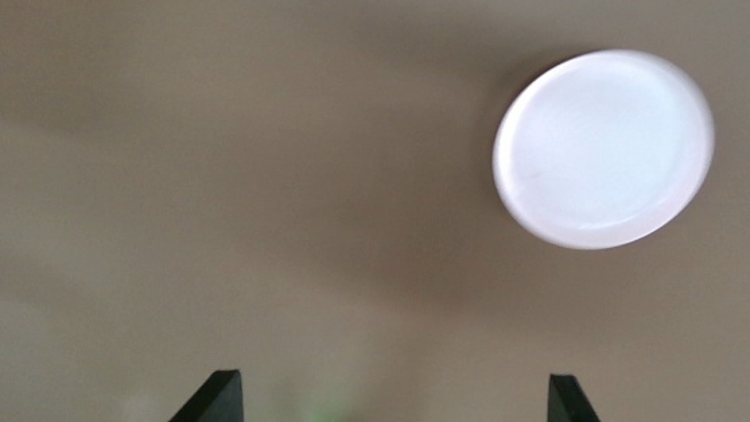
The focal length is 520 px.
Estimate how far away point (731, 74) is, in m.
0.441
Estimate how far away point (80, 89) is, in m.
0.502
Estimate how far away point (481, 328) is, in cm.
58.0
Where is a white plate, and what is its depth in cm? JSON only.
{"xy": [602, 147], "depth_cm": 47.7}
